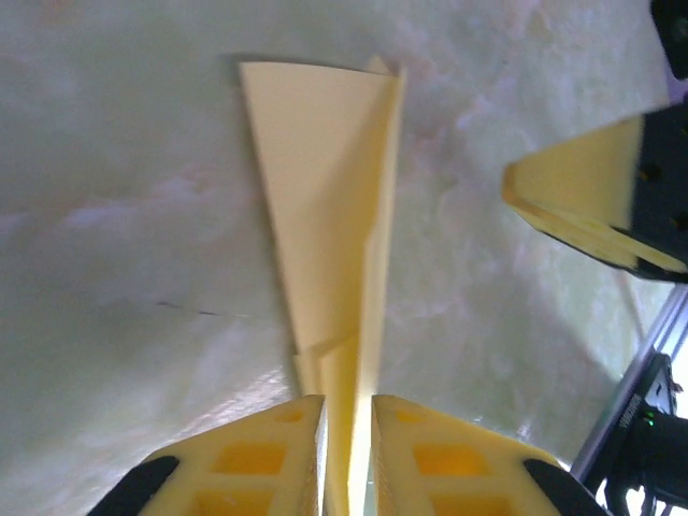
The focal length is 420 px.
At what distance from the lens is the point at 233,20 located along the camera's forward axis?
141 millimetres

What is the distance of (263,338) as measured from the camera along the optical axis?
0.477 ft

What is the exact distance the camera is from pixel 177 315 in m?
0.127

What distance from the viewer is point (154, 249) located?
12.4cm

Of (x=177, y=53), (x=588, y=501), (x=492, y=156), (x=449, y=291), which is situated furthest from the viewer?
(x=492, y=156)

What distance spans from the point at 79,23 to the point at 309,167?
0.080 meters

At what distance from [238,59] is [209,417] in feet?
0.386

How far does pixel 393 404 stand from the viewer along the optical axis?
0.276 feet

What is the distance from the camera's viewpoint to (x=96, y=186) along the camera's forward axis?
114 millimetres

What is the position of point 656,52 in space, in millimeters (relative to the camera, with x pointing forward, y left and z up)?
(437, -326, 215)

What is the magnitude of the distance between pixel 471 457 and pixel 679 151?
11.9cm

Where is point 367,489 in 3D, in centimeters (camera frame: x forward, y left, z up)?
(17.2, -0.9, -9.5)

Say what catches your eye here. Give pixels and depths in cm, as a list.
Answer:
- plane [328, 204]: 16.4 cm

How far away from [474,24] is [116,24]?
187mm

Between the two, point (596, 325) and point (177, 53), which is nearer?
point (177, 53)

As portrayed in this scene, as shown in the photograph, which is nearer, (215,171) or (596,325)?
(215,171)

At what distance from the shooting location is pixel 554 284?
281 mm

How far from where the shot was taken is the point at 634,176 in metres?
0.130
